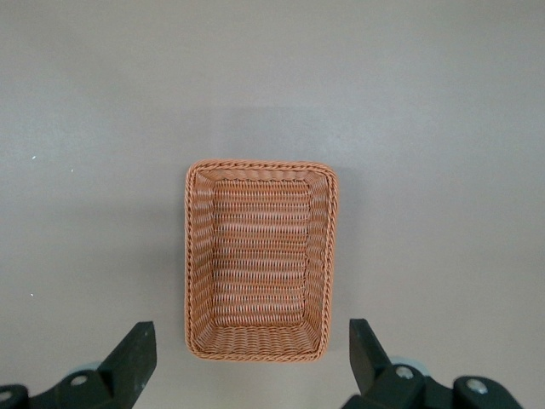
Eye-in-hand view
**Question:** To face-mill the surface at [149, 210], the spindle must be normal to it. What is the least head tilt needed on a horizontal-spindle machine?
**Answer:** 90 degrees.

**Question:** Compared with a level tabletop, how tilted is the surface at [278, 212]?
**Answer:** 1 degree.

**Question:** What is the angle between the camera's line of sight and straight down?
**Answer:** 7 degrees.

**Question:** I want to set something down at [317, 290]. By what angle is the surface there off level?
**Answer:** 66 degrees.

